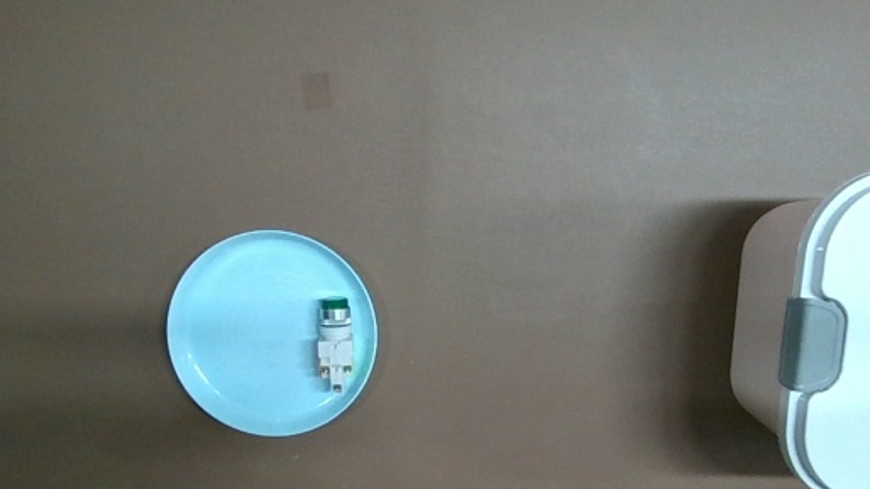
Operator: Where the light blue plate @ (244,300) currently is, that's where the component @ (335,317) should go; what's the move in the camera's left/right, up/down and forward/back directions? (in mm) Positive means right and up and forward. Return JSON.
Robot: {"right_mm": -84, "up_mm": 15, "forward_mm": 23}
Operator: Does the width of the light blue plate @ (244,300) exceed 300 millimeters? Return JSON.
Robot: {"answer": false}
